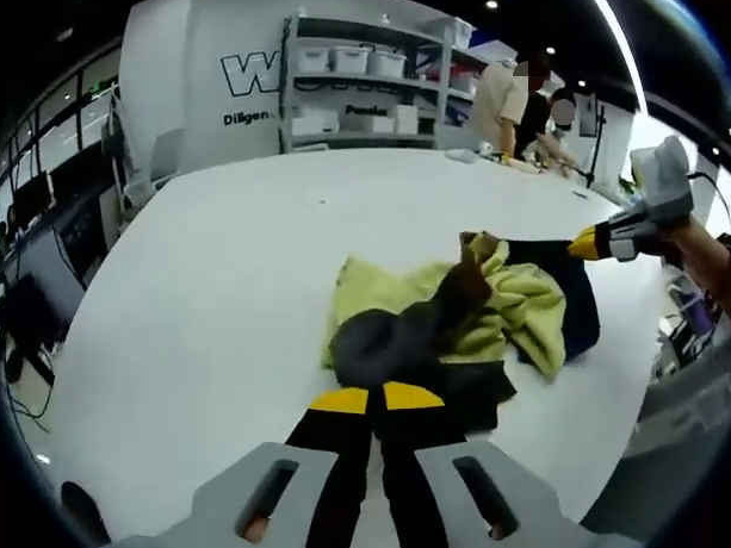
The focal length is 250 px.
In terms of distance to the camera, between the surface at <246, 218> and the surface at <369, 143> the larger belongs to the surface at <369, 143>.
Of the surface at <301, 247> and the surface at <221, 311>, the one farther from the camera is the surface at <301, 247>.
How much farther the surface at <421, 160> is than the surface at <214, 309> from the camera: 25.6 inches.
